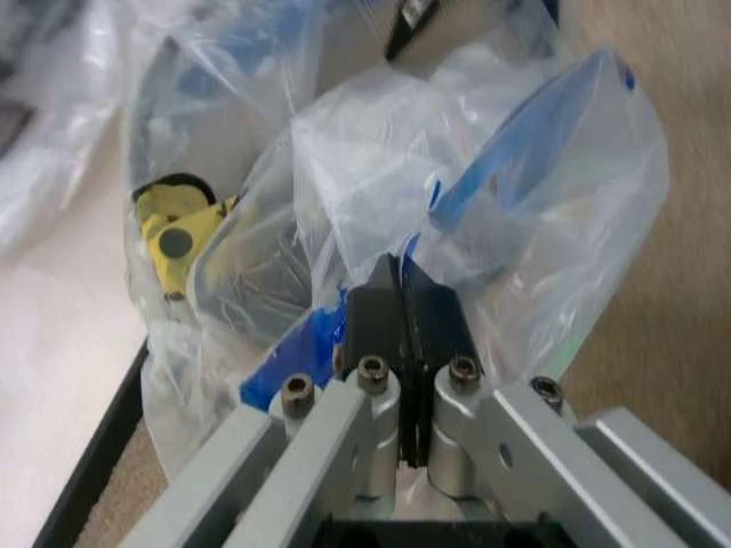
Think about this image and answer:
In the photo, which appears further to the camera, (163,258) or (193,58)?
(193,58)

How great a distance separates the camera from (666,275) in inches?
15.51

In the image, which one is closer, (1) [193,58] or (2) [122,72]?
(1) [193,58]

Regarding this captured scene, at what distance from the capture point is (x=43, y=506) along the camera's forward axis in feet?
1.43

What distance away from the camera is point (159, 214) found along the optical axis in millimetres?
178

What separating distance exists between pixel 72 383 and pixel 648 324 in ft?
2.07

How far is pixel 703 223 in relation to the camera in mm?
403

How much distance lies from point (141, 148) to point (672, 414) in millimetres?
470

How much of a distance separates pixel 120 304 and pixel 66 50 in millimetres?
218

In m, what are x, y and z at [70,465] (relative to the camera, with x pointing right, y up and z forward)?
(-0.355, -0.172, 0.448)

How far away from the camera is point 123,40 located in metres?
0.34

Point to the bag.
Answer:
(377,170)

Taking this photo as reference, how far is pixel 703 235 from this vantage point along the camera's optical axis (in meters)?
0.40

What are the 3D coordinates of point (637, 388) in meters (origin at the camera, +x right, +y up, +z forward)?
(0.276, -0.084, 0.367)

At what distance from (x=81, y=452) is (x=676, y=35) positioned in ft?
2.83

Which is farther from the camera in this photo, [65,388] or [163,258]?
[65,388]

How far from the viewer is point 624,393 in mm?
368

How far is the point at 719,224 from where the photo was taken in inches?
15.76
